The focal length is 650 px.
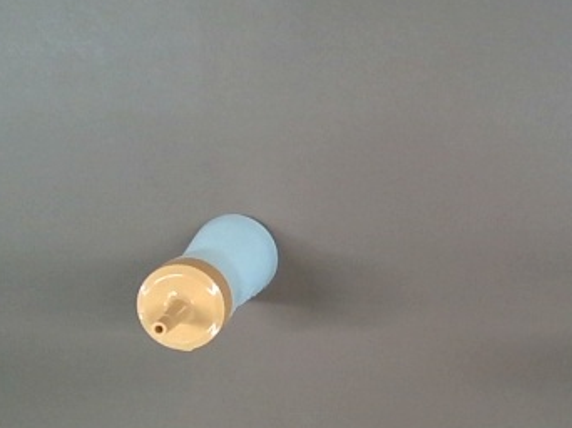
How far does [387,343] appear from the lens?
539 millimetres

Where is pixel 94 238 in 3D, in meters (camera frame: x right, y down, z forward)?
(-0.158, 0.021, 0.567)

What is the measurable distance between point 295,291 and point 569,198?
237 mm

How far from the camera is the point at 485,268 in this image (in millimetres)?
516

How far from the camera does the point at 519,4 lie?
48.4 centimetres

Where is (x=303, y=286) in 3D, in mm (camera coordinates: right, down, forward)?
(16, 61, 543)

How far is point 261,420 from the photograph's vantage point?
567mm

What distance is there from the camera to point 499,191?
1.659 feet

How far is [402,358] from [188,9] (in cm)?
33.0

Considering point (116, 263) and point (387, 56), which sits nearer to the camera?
point (387, 56)

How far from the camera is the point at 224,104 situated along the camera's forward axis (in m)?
0.532

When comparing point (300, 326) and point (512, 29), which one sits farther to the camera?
point (300, 326)

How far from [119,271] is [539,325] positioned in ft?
1.171

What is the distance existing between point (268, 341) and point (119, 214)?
16.3cm

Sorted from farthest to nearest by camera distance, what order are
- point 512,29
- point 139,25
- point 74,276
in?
point 74,276 > point 139,25 > point 512,29

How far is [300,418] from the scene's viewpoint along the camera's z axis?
0.561m

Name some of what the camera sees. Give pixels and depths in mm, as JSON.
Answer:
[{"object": "bottle", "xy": [229, 259], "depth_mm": 440}]

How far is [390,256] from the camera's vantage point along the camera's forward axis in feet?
1.731
